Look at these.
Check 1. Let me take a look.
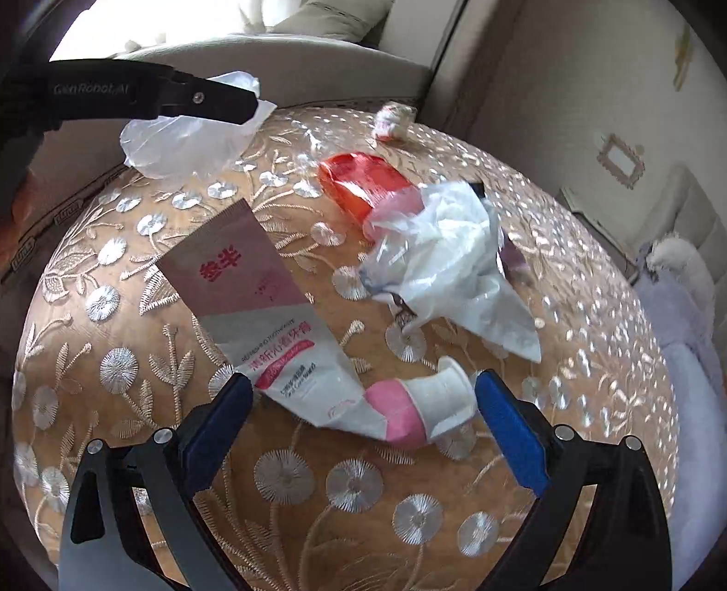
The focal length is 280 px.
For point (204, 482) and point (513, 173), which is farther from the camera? point (513, 173)
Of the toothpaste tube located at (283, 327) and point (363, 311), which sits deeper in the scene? point (363, 311)
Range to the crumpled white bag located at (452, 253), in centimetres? 12.5
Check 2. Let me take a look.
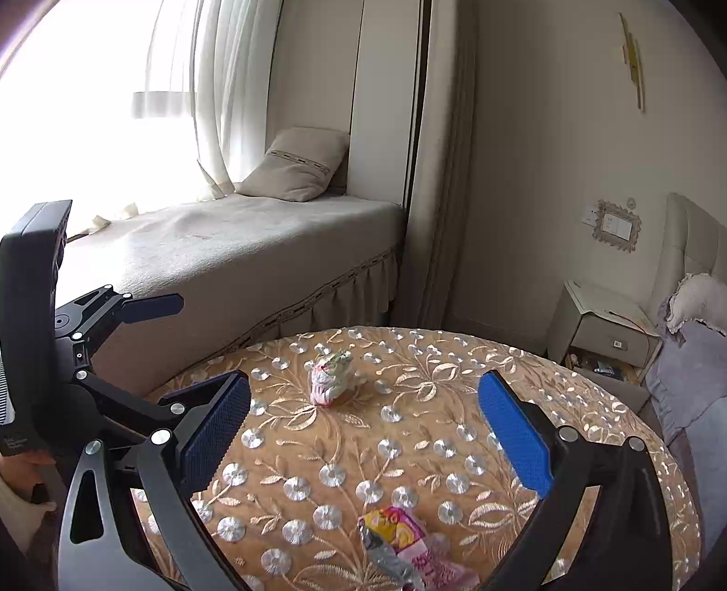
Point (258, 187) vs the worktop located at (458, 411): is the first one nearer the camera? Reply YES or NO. NO
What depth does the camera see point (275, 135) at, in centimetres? 112.9
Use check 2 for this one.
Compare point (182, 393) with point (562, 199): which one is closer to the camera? point (182, 393)
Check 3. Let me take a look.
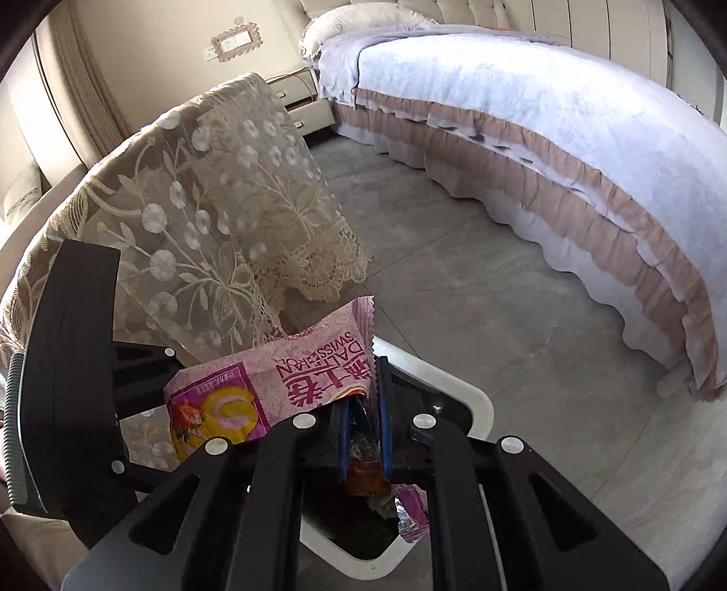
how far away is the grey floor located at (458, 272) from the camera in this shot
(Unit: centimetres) 66.7
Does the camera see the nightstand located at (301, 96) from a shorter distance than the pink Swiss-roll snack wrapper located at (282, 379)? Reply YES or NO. NO
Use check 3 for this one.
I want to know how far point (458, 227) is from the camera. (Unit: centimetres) 75.7
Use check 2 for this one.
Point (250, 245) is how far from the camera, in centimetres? 43.3
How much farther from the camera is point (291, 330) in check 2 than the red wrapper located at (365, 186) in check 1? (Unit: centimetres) 36.2
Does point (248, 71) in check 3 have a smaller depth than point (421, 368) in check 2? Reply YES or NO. NO
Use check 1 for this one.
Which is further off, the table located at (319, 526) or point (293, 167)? point (293, 167)
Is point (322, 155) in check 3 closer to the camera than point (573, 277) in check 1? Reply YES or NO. NO
